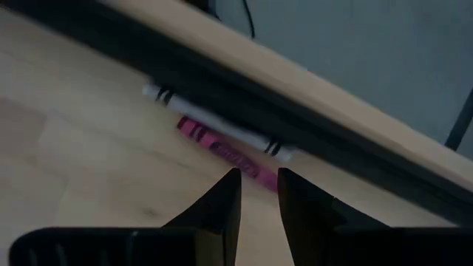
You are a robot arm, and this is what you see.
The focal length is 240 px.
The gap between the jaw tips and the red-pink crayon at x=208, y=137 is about 34 millimeters.
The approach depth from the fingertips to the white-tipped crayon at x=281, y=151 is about 20 millimeters.
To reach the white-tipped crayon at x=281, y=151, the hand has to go right.
